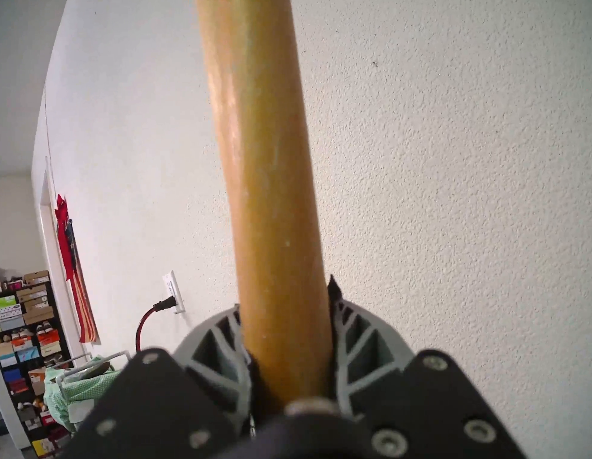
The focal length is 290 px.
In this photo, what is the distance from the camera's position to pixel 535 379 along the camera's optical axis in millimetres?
285

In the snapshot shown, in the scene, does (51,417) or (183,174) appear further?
(51,417)

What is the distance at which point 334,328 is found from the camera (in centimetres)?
9.9

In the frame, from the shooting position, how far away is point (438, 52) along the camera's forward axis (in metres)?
0.305

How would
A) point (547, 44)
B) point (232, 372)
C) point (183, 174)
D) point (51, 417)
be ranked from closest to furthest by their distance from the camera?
point (232, 372)
point (547, 44)
point (183, 174)
point (51, 417)

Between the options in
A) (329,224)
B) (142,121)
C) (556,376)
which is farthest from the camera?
(142,121)

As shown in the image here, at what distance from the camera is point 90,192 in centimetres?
121.0

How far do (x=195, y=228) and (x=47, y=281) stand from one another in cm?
321.9

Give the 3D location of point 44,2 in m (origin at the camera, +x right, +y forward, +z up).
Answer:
(-1.445, 1.213, 1.303)

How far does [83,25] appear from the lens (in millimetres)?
1098

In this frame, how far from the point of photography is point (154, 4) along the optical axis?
0.673 meters

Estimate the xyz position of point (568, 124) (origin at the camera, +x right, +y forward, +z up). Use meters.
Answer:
(0.268, 0.238, 0.101)

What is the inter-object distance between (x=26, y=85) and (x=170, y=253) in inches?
90.03

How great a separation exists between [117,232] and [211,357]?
1139 mm

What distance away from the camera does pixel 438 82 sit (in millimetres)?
313

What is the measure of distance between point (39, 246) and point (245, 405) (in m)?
4.148

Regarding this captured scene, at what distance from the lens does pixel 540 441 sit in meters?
0.279

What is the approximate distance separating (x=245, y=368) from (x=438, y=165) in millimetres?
326

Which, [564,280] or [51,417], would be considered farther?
[51,417]

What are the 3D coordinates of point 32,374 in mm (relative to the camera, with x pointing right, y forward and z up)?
(-2580, 2326, -1437)

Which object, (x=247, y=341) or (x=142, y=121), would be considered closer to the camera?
(x=247, y=341)

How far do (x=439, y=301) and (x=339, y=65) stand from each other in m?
0.339

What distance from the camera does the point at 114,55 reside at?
872 millimetres
